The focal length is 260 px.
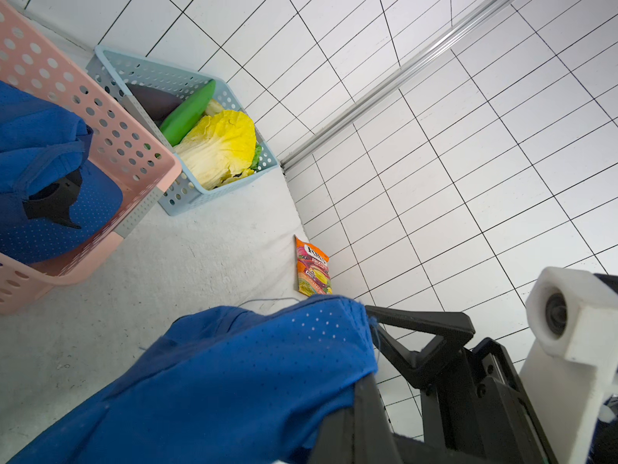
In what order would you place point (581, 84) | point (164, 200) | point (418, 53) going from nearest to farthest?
point (164, 200)
point (581, 84)
point (418, 53)

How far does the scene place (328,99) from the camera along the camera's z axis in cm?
74.5

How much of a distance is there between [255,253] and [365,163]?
16.70 inches

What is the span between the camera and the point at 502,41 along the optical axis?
0.61 m

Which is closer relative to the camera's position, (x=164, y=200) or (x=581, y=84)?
(x=164, y=200)

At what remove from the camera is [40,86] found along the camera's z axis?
32.6 centimetres

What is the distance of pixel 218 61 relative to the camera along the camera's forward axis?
566mm

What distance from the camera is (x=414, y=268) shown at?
66.1 centimetres

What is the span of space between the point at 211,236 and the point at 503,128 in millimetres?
707

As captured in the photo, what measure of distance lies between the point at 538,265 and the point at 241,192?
2.246 feet

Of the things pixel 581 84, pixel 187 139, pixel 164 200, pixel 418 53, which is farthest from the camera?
pixel 418 53

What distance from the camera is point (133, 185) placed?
15.33 inches

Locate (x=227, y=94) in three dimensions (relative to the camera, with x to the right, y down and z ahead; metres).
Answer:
(-0.171, -0.279, 0.596)

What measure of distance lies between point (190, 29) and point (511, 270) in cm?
80.2

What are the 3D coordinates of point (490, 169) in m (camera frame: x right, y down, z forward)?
(0.455, -0.146, 0.594)

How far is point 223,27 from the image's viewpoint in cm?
51.4

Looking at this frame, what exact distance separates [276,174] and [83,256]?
0.58 meters

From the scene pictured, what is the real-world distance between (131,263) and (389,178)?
2.010ft

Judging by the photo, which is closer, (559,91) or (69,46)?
(69,46)

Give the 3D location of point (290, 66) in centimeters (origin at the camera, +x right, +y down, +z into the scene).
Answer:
(-3.8, -36.3, 62.1)

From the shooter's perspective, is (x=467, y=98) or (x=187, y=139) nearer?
(x=187, y=139)

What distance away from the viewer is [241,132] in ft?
1.64

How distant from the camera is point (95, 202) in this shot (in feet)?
1.03
